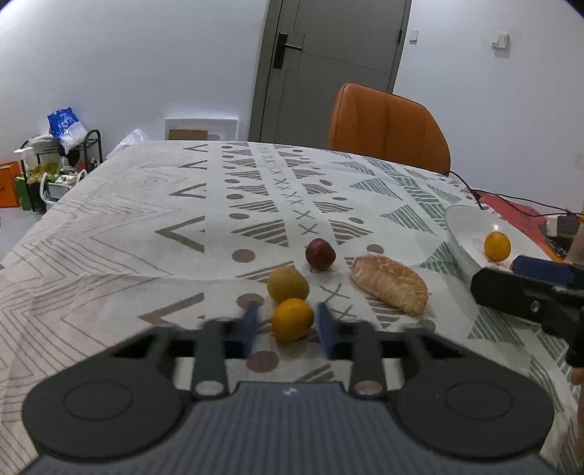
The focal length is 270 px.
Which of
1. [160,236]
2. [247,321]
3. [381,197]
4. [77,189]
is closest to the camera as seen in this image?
[247,321]

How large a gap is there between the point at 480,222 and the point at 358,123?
49.6 centimetres

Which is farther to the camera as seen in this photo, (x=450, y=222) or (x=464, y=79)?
(x=464, y=79)

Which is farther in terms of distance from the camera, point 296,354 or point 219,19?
point 219,19

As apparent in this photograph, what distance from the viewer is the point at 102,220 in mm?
212

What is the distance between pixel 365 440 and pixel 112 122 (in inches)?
73.31

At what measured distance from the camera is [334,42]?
1.28m

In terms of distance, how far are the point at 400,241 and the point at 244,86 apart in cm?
148.8

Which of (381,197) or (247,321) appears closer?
(247,321)

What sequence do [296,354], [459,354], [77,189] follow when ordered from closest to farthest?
[459,354]
[296,354]
[77,189]

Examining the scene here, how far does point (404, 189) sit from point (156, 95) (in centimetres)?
153.4

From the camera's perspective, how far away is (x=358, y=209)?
30.6 cm

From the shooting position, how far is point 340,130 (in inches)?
25.31

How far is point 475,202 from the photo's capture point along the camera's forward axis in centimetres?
43.9

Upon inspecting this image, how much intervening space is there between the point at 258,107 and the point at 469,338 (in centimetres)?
160.3

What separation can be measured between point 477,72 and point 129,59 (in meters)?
1.83

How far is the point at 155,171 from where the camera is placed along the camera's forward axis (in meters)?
0.32

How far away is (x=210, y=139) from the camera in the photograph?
1.50m

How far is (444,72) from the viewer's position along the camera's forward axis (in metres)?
1.02

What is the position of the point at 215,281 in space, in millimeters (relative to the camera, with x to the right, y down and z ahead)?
(-52, 26, 185)

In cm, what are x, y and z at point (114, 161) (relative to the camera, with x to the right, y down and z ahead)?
(-26.3, -12.4, 33.2)

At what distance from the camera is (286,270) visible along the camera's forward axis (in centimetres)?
17.6

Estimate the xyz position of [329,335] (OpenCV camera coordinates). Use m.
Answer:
(0.016, 0.036, 0.104)
